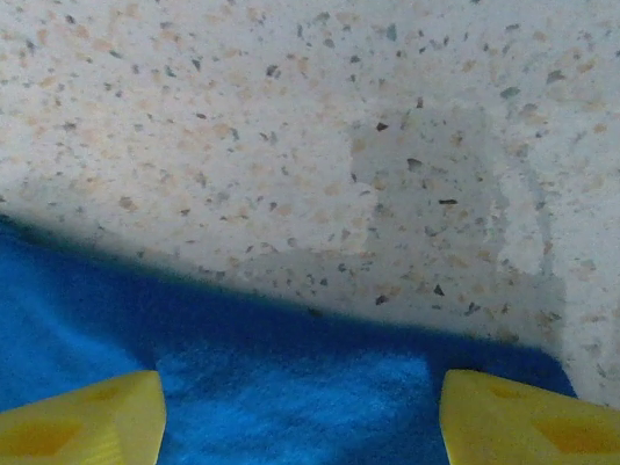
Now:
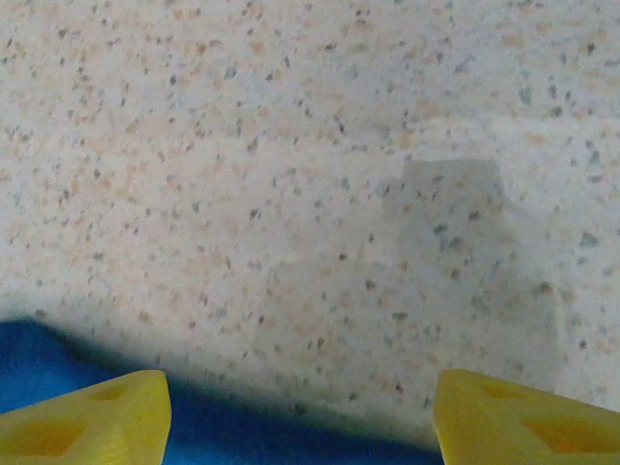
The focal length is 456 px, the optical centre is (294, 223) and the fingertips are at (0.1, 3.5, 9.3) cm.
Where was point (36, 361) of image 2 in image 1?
out of view
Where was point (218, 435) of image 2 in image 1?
[211, 326]
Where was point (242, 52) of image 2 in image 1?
out of view
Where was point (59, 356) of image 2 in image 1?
[16, 249]
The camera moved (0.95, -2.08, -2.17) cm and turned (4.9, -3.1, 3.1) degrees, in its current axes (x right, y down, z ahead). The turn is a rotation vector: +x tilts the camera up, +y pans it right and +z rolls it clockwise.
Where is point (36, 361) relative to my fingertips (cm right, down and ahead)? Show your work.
Match in image 1: out of view, so can't triangulate
Depth ≈ 13.4 cm
Right of the camera = (x - centre x) * depth / focal length = (36 - 294) * 13.4 / 456 = -7.6 cm
Down from the camera = (y - centre y) * depth / focal length = (361 - 223) * 13.4 / 456 = 4.1 cm
From the fingertips = (right, down, depth) - fingertips = (-7.6, 4.1, 13.4) - (0.1, 3.5, 9.3) = (-7.7, 0.6, 4.1) cm
Between the fingers? no
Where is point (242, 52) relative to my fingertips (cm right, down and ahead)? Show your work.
Match in image 1: out of view, so can't triangulate
Depth ≈ 12.3 cm
Right of the camera = (x - centre x) * depth / focal length = (242 - 294) * 12.3 / 456 = -1.4 cm
Down from the camera = (y - centre y) * depth / focal length = (52 - 223) * 12.3 / 456 = -4.6 cm
From the fingertips = (right, down, depth) - fingertips = (-1.4, -4.6, 12.3) - (0.1, 3.5, 9.3) = (-1.5, -8.1, 3.0) cm
Between the fingers? no
